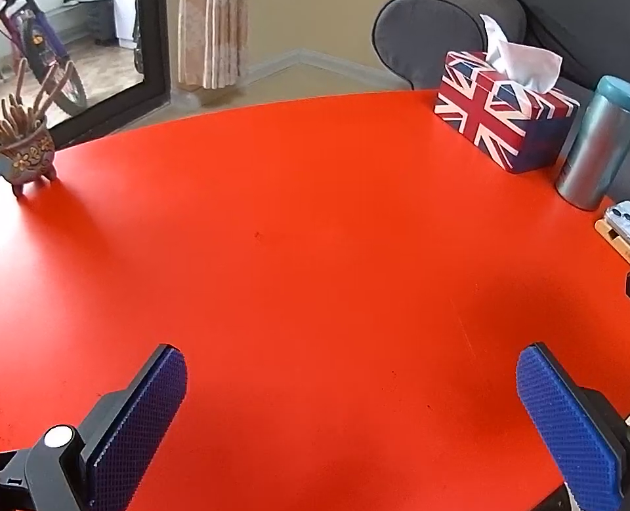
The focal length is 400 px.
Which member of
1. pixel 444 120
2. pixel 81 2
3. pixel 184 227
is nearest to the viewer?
pixel 184 227

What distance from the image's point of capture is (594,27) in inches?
29.78

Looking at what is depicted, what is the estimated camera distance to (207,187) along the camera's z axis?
0.391m

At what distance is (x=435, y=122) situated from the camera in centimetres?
51.8

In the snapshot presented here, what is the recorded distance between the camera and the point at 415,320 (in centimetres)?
29.5

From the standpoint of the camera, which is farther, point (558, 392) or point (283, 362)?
point (283, 362)

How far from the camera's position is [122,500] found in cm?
7.0

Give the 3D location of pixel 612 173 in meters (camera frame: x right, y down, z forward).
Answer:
(0.341, -0.093, 0.366)

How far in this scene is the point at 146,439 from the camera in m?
0.084

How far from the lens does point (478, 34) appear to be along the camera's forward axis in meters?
0.572

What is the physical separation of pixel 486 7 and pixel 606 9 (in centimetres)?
41.8

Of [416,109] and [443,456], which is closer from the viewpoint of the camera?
[443,456]

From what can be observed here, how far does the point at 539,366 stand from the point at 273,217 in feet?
0.981

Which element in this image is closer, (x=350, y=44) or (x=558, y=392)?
(x=558, y=392)

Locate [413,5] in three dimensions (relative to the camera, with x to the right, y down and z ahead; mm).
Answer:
(166, -446, 604)

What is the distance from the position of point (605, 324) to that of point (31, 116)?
600 mm

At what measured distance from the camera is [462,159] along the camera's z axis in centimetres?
45.8

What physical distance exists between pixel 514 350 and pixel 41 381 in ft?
1.166

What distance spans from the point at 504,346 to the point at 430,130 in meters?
0.324

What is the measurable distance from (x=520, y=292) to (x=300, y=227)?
203 millimetres

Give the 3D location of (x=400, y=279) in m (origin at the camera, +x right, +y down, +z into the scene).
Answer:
(0.069, 0.020, 0.323)

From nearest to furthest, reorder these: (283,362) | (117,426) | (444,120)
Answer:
(117,426) → (283,362) → (444,120)

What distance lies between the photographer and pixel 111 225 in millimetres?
347
